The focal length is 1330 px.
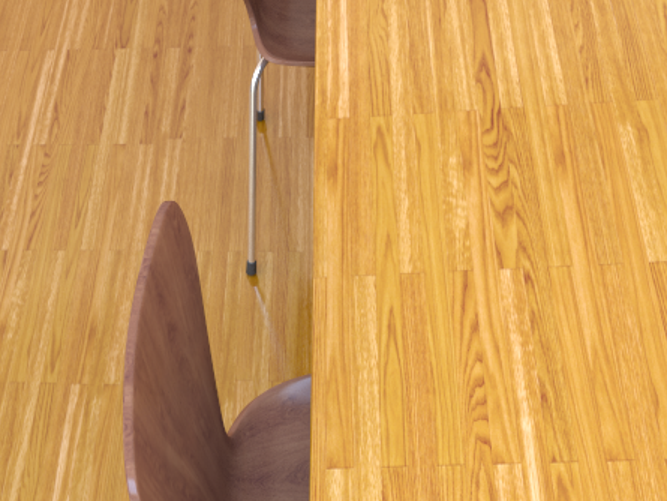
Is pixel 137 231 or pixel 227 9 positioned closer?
pixel 137 231

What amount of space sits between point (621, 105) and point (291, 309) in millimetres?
790

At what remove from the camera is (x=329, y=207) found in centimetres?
142

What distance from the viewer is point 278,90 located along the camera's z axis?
258cm

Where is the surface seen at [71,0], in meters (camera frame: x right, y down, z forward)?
(-0.56, -0.53, 2.86)

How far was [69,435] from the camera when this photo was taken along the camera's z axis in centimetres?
199

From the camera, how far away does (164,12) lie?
280cm

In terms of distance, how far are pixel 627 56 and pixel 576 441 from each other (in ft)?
1.86

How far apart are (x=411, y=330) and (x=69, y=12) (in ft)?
5.77

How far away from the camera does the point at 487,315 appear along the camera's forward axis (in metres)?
1.30

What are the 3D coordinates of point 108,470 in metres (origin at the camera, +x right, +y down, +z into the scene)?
(-0.33, 0.33, 1.94)

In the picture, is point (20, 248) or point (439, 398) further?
point (20, 248)

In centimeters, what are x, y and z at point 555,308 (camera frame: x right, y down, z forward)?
(21, 6, 130)

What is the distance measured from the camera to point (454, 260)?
1.35 meters

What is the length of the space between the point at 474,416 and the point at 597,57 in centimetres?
55

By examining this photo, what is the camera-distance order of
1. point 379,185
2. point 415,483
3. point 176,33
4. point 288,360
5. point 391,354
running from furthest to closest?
point 176,33 > point 288,360 > point 379,185 > point 391,354 > point 415,483

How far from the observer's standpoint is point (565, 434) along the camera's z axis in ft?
3.90

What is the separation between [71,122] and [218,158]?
32 centimetres

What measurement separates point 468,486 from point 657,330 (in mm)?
254

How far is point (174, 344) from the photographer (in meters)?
1.30

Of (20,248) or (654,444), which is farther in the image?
(20,248)

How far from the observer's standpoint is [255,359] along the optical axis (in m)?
2.08

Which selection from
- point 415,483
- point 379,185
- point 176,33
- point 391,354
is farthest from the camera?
point 176,33
